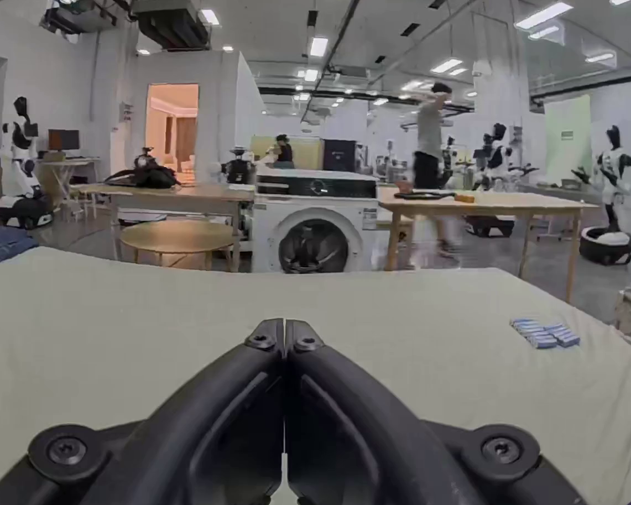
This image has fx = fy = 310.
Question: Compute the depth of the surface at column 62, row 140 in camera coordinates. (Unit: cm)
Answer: About 384.6 cm.

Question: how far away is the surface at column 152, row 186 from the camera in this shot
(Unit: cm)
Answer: About 148.5 cm.

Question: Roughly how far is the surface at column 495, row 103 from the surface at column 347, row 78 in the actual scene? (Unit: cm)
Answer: About 397.2 cm.

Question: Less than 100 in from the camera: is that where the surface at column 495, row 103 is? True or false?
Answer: False.

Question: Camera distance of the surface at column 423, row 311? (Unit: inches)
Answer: About 30.6 in.

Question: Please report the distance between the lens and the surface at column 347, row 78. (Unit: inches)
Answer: About 292.8 in.

